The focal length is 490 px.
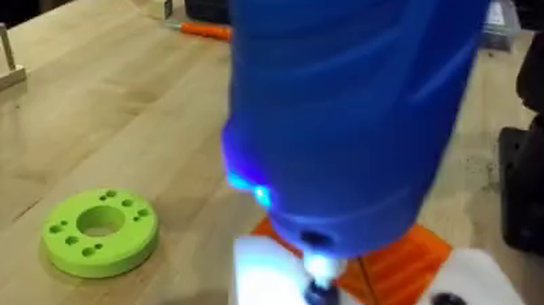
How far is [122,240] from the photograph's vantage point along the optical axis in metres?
0.36

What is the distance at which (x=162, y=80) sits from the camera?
0.64 metres

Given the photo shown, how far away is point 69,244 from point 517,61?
0.69 m

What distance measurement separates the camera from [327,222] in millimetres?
119

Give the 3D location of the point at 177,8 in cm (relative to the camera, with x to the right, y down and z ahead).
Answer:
(-17.0, -25.6, 87.6)

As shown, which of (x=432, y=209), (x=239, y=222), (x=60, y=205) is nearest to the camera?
(x=60, y=205)

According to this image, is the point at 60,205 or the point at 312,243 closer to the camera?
the point at 312,243

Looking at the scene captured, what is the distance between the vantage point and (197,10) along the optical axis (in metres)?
0.82

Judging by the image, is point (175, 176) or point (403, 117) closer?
point (403, 117)

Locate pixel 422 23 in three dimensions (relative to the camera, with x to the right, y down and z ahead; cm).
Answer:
(2.7, -2.3, 9.5)

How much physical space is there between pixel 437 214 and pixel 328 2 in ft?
1.31

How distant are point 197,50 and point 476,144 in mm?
393

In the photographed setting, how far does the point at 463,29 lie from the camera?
102 millimetres

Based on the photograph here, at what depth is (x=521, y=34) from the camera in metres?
0.88

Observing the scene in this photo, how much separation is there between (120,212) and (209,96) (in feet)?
0.82

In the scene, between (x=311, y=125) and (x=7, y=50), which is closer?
(x=311, y=125)

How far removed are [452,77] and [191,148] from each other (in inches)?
16.55

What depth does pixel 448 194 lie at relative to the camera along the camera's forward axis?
48.6cm

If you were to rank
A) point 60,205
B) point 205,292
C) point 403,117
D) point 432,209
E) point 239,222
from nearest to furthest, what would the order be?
point 403,117 → point 205,292 → point 60,205 → point 239,222 → point 432,209

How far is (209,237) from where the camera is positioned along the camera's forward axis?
40.2cm

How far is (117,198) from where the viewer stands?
40.0 cm

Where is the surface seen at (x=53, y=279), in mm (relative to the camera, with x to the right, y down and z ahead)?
(-162, 94, 347)
